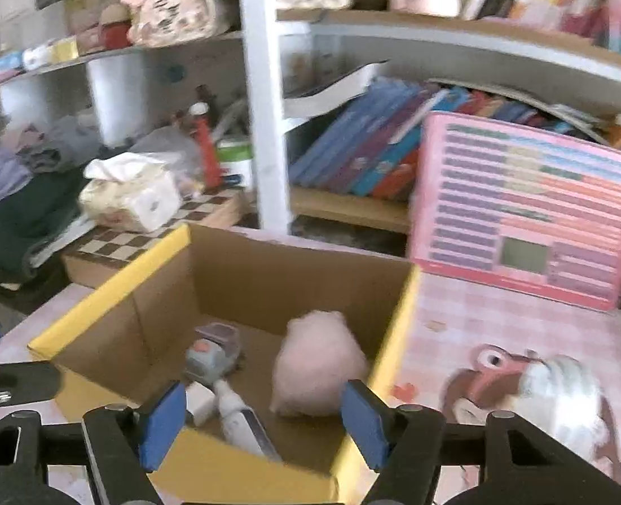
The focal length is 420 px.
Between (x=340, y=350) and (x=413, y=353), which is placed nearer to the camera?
(x=340, y=350)

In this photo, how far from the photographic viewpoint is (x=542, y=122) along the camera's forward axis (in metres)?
0.503

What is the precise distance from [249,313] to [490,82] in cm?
57.2

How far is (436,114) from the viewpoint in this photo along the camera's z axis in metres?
0.533

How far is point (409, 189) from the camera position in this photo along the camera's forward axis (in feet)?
2.056

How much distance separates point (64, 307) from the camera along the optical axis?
486mm

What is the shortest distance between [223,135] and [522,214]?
1.702ft

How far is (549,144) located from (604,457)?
383 mm

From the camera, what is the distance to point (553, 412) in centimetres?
26.7

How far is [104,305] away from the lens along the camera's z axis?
321mm

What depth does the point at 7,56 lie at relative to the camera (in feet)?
2.640

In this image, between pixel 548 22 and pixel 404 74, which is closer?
pixel 548 22

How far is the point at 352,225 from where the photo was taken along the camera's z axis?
0.676m

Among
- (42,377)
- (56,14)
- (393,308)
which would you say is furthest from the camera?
(56,14)

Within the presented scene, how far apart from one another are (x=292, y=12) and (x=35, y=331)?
1.751ft

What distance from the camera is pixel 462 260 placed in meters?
0.536

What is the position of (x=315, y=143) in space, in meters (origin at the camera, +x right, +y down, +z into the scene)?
(0.010, -0.174, 0.659)

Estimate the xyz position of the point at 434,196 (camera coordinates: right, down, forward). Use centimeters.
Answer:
(16.5, -7.6, 54.2)

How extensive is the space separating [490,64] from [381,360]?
0.620 metres

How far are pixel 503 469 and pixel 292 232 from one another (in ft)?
2.041

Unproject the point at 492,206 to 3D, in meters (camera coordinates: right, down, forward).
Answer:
(0.241, -0.063, 0.517)

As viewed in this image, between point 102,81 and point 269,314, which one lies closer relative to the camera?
point 269,314

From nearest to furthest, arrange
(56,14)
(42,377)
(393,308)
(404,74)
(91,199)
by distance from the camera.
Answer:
(42,377), (393,308), (91,199), (404,74), (56,14)
